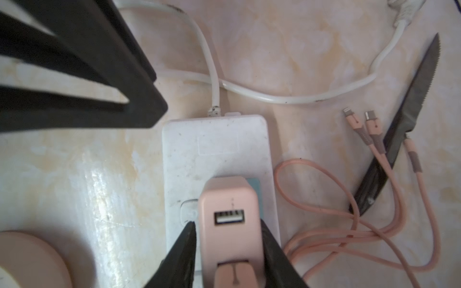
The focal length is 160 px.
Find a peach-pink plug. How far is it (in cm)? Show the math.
Pixel: (228, 199)
Edges: (199, 235), (261, 230)
Size in pixels = sqrt((261 - 199)^2 + (235 - 230)^2) = 62 px
Actual size ≈ 2.8 cm
Distance from the camera = focal length * actual size / size in pixels = 160 * 2.8 / 62 = 7.2 cm
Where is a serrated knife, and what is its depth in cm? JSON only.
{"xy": [408, 107], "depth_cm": 16.5}
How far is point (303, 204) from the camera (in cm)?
13.9
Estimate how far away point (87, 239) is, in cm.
12.6
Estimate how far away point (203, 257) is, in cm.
7.2
